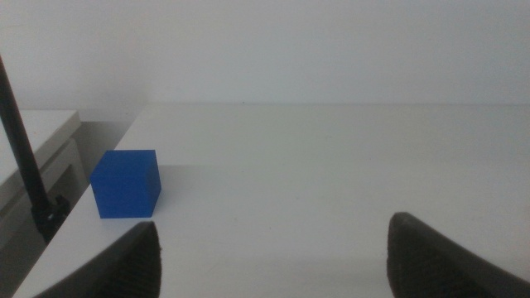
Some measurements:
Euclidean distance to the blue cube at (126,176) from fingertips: 11.0 inches
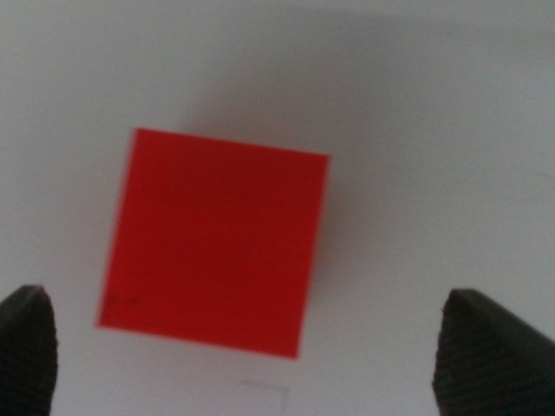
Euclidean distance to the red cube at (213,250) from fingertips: 1.7 inches
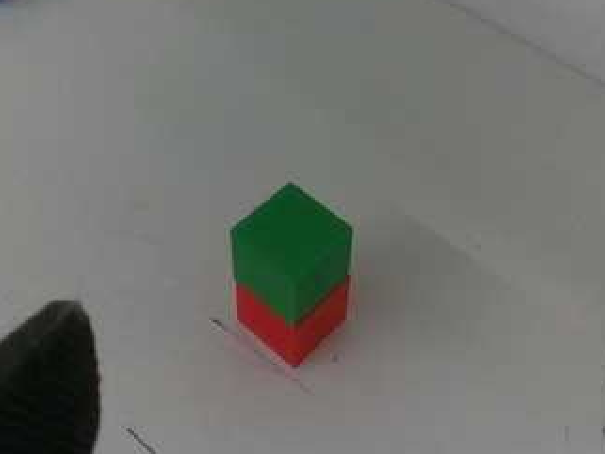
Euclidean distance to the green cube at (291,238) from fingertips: 13.9 inches
